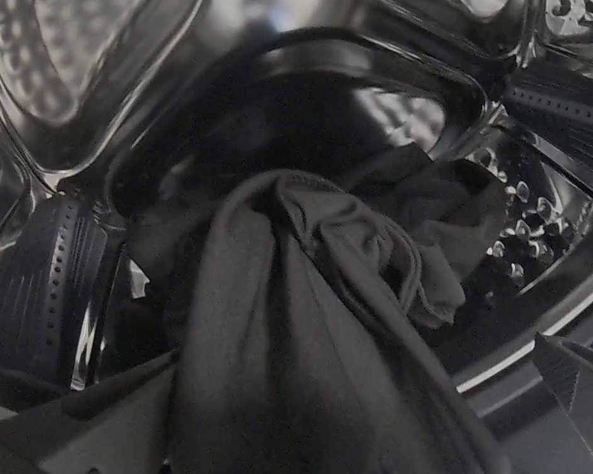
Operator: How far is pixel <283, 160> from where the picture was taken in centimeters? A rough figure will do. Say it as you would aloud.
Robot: twenty-nine centimetres
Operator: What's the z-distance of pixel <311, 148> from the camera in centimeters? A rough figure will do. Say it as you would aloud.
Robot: twenty-nine centimetres
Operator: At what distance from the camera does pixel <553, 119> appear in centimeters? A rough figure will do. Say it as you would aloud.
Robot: nineteen centimetres
